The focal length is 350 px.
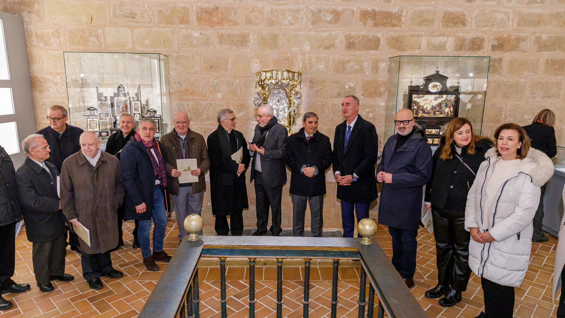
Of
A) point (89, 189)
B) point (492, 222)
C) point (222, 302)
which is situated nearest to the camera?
point (222, 302)

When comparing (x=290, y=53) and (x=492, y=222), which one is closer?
(x=492, y=222)

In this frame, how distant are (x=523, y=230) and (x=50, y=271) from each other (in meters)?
4.59

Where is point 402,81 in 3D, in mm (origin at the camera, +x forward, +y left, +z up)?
(5648, -1933, 1258)

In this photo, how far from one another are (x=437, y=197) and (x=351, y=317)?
145 centimetres

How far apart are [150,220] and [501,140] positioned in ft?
12.4

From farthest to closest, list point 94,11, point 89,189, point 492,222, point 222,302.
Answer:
point 94,11 → point 89,189 → point 492,222 → point 222,302

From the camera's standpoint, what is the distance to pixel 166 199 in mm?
4449

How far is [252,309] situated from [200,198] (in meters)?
2.83

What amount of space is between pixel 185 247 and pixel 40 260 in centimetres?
281

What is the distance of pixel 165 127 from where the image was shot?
18.7 ft

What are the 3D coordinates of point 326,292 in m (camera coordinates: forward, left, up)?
(3.82, -0.49, -1.46)

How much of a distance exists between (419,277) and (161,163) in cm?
340

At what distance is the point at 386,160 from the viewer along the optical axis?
161 inches

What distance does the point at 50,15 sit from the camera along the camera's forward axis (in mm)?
5445

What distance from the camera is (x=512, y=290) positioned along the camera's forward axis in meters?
2.85

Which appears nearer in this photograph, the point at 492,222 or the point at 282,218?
the point at 492,222

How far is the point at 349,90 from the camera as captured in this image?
5.79 m

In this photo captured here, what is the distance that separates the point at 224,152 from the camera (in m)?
4.76

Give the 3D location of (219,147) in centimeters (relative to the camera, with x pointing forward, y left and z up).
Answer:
(475, 85, 15)

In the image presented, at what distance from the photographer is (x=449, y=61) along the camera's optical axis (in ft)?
18.5

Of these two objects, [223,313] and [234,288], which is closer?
[223,313]

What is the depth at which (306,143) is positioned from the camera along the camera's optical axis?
185 inches
